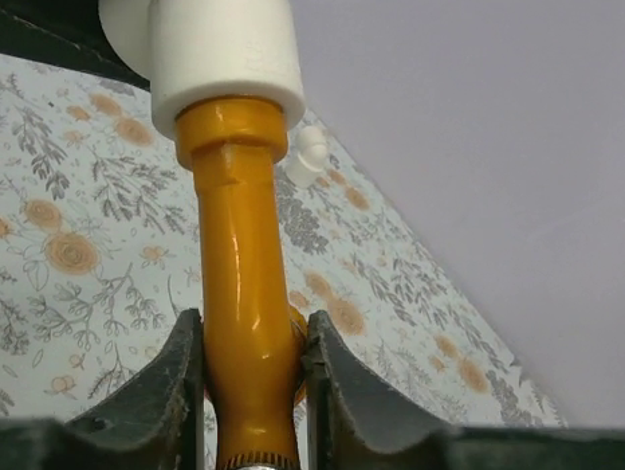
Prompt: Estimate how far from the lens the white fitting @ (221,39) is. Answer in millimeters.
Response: 116 millimeters.

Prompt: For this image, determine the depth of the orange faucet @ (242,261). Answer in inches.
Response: 4.6 inches.

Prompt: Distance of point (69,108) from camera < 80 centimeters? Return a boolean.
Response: True

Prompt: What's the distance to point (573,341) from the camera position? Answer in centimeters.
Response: 63.4 centimeters.

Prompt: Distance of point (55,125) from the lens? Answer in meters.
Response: 0.455 meters.

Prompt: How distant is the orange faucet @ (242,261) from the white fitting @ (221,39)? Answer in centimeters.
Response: 4.9 centimeters.

